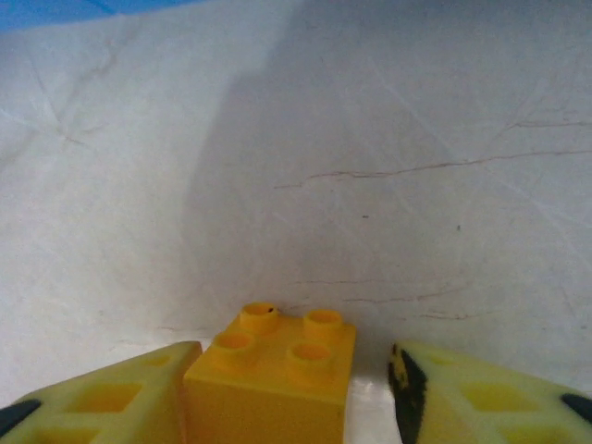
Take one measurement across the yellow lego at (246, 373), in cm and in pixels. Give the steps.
Physical size ≈ 3.3 cm
Edge pixels: (186, 373), (349, 373)
Size in pixels = 349 − 186 = 163 px
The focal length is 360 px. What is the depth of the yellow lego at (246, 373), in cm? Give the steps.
Depth = focal length × physical size / size in pixels = 360 × 3.3 / 163 = 7.3 cm
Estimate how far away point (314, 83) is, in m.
0.09
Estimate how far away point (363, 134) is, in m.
0.09
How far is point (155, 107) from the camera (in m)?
0.10
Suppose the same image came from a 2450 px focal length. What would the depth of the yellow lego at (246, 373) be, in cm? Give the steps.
Depth = focal length × physical size / size in pixels = 2450 × 3.3 / 163 = 49.6 cm
